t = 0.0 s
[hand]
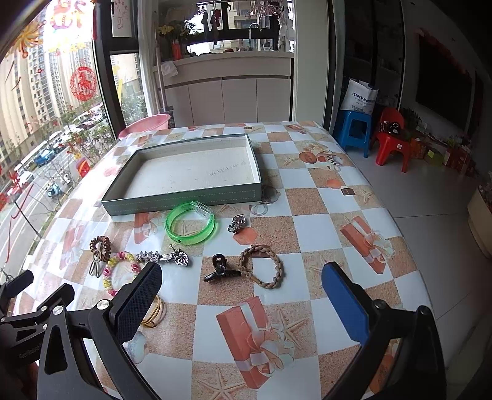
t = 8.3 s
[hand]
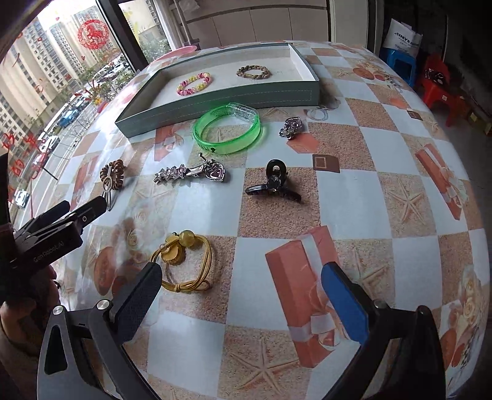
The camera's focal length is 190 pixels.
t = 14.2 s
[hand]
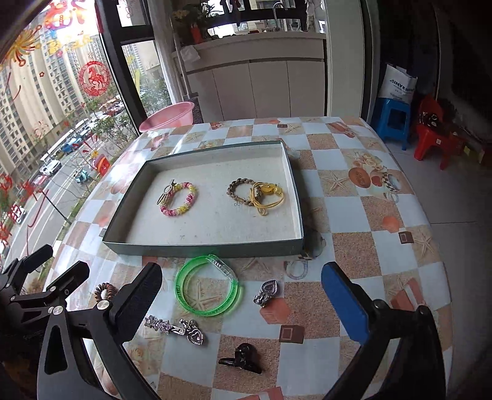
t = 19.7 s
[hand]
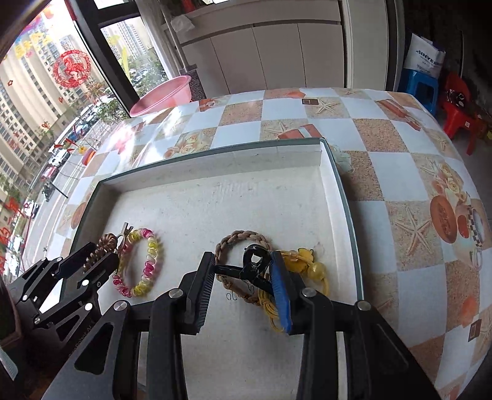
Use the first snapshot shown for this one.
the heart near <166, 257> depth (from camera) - 23.1 centimetres
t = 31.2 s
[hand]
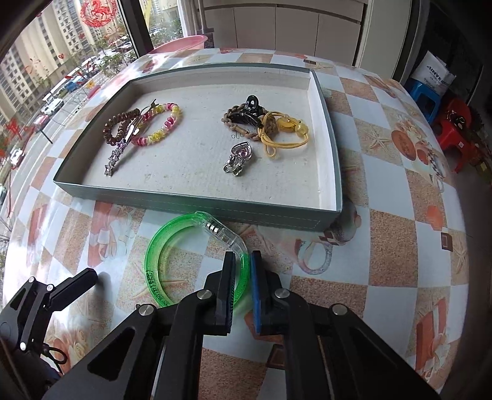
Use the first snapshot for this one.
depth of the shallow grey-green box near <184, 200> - 29.1 centimetres
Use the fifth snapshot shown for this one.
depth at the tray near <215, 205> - 11.6 centimetres
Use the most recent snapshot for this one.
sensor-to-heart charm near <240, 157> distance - 15.4 centimetres
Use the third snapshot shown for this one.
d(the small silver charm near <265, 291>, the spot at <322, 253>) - 8.5 centimetres
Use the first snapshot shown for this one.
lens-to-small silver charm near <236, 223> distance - 26.8 centimetres
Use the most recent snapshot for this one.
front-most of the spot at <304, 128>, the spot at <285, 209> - The spot at <285, 209>
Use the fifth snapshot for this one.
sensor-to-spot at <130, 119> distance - 18.2 centimetres
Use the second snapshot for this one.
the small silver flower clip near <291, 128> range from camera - 17.9 centimetres
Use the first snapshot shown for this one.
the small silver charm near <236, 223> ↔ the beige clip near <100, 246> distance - 21.7 centimetres
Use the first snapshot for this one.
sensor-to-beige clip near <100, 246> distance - 22.7 centimetres
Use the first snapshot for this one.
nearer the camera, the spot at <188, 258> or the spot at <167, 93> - The spot at <188, 258>
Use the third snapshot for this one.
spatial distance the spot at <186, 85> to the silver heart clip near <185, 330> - 156.8 centimetres
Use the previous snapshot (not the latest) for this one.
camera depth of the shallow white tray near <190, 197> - 19.1 centimetres
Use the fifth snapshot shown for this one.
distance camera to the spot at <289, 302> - 7.3 centimetres
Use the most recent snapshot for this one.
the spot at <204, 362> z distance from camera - 9.9 centimetres
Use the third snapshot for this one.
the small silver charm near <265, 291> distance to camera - 19.1 centimetres
